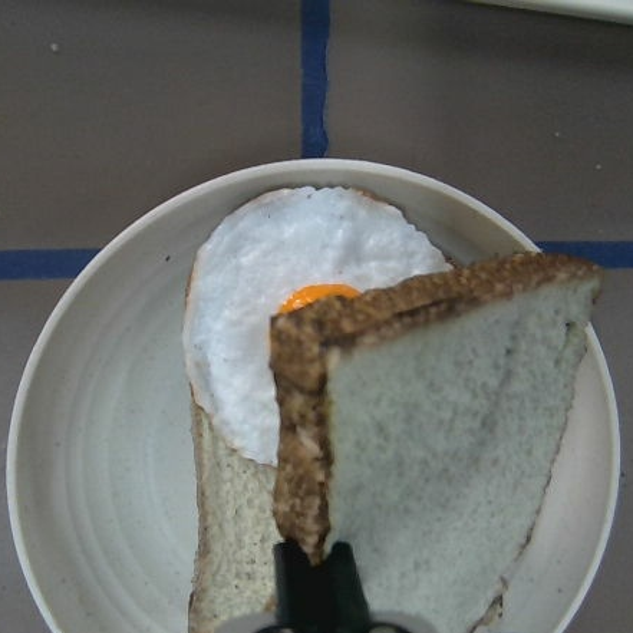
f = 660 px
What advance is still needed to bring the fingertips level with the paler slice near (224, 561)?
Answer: 5.9 centimetres
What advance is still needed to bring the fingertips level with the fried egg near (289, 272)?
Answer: 5.1 centimetres
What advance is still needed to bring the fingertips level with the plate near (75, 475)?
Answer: 6.1 centimetres
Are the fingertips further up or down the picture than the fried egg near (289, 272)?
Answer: down
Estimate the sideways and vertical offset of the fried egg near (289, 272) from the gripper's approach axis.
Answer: left 0.4 centimetres; up 7.7 centimetres
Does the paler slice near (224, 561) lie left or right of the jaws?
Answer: left
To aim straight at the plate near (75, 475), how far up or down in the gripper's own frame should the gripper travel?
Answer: up 1.0 centimetres
